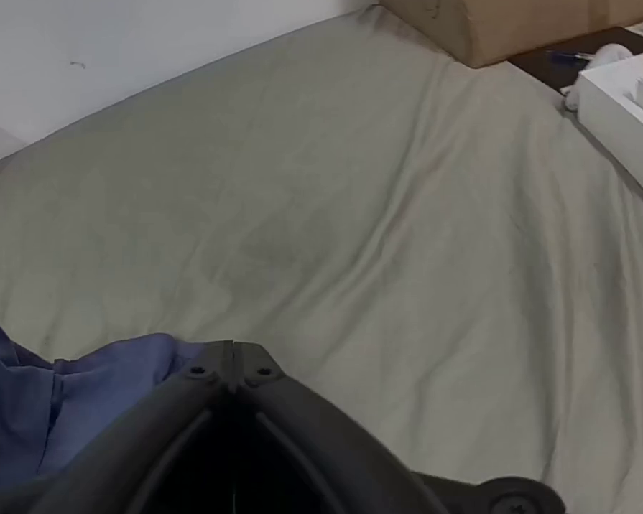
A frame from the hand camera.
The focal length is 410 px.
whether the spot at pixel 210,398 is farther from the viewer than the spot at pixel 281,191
No.

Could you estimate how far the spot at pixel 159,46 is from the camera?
40.1 inches.

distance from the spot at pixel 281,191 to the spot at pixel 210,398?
17.1 inches.

